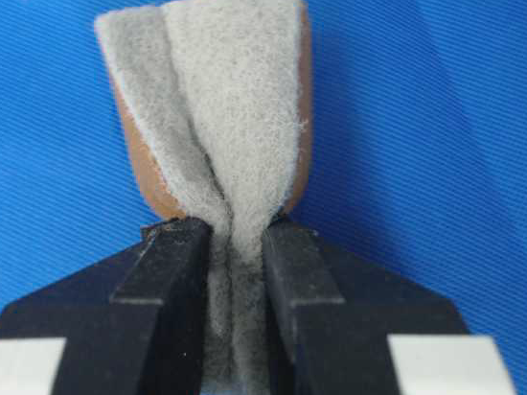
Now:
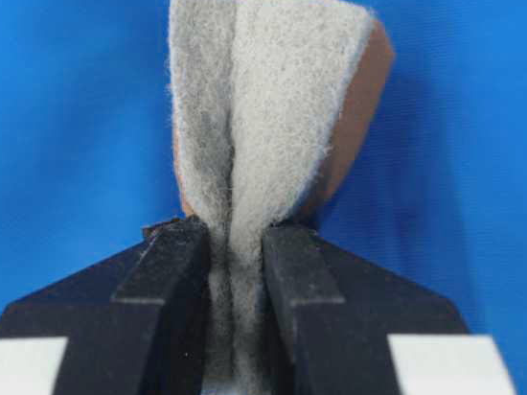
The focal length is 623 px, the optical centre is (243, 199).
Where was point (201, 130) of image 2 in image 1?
moved
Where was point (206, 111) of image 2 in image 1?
moved
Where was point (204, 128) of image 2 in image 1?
moved
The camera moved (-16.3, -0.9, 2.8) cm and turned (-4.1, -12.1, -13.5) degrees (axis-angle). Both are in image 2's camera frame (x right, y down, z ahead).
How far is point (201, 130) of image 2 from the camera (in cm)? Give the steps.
Match in image 1: it moved, so can't triangulate
Depth ≈ 15.3 cm
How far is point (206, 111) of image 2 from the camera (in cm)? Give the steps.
Match in image 1: it moved, so can't triangulate
Depth ≈ 15.3 cm
